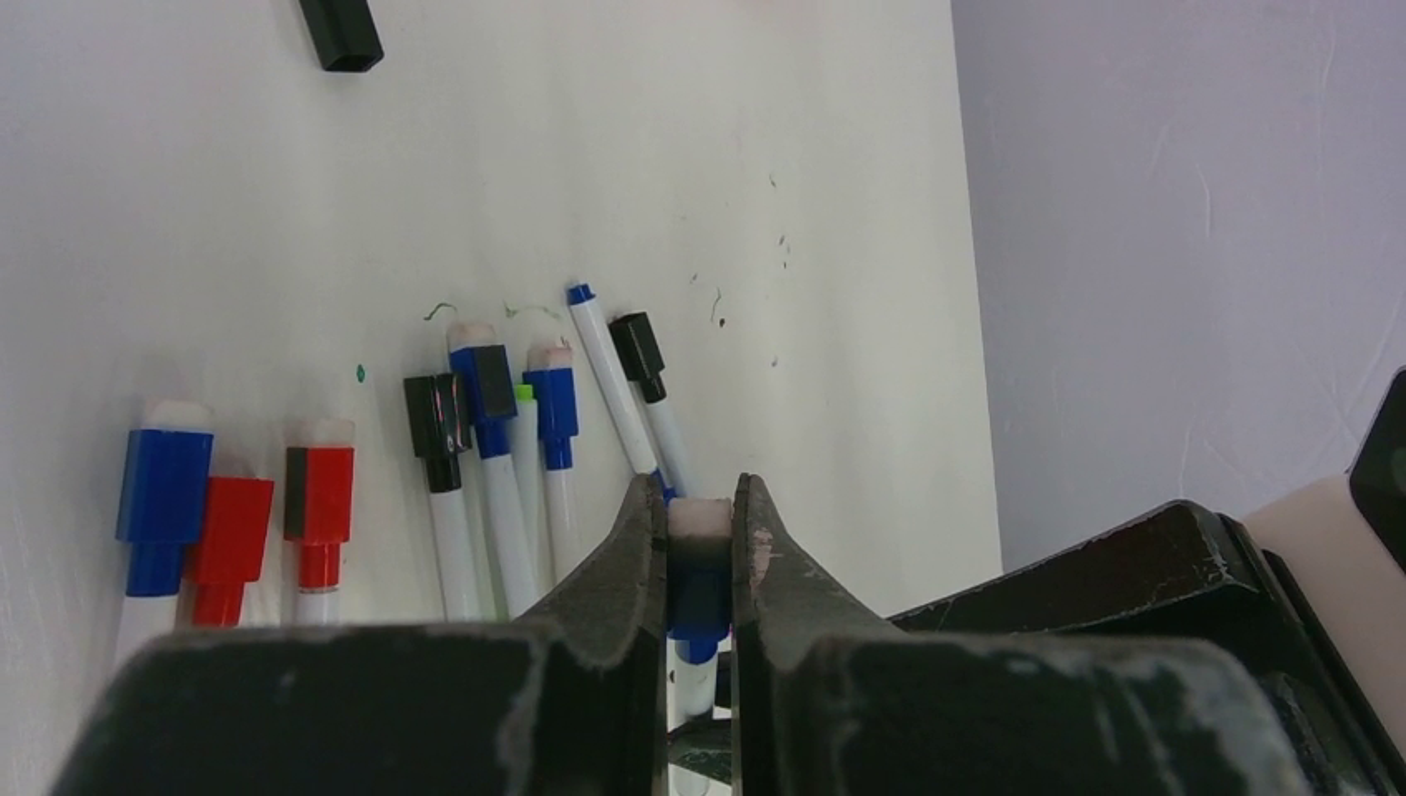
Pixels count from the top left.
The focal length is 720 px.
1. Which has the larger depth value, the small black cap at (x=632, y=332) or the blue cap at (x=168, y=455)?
the small black cap
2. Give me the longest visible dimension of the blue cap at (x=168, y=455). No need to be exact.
approx. 3 cm
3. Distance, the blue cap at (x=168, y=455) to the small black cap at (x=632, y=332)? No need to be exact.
approx. 15 cm
